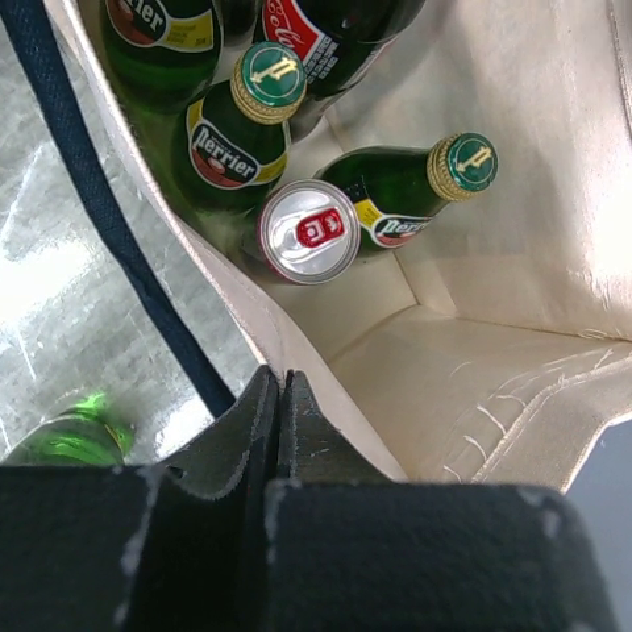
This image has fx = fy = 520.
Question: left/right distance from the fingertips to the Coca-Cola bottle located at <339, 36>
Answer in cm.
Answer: right by 1.8 cm

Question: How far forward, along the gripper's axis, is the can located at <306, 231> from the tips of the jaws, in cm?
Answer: 11.4 cm

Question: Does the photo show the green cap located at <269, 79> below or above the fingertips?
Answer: above

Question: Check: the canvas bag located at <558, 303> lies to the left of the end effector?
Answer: no

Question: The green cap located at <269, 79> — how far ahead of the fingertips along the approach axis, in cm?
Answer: 10.9 cm

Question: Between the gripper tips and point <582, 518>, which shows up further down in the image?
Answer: point <582, 518>

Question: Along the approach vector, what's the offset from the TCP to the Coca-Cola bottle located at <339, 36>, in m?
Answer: 0.147 m

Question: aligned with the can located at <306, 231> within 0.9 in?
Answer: no

